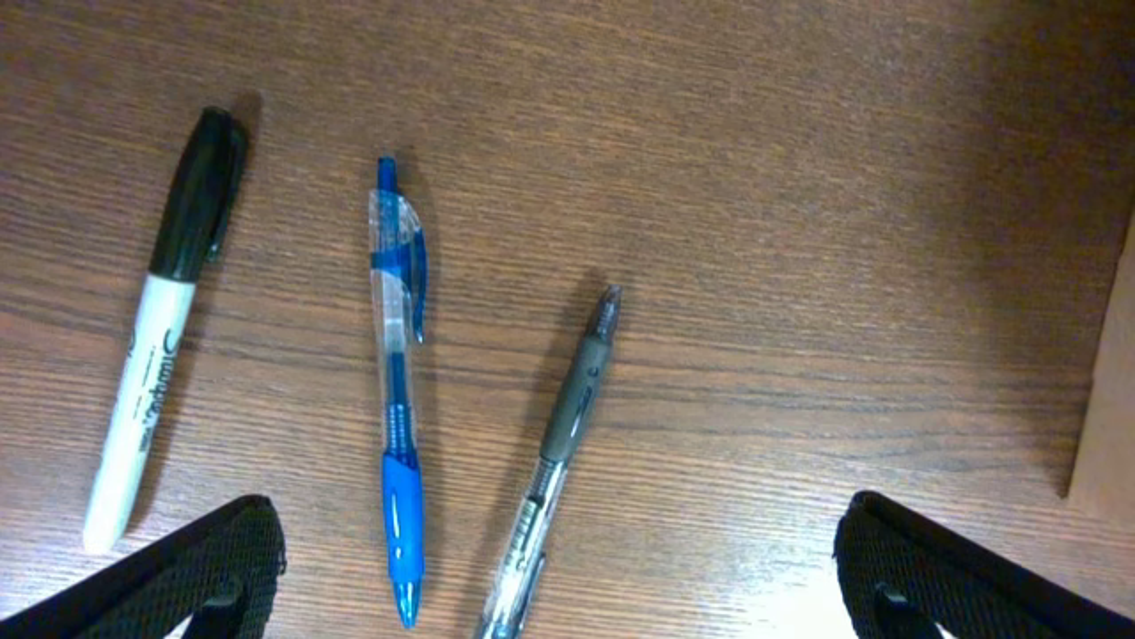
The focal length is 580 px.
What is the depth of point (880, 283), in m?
0.19
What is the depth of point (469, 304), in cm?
18.1
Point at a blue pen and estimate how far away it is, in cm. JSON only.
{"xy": [399, 276], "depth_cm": 16.9}
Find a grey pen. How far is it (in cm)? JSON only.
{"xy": [522, 565], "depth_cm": 17.9}
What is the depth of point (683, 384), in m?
0.19
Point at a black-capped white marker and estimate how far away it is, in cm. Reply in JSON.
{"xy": [206, 178], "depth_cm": 16.1}
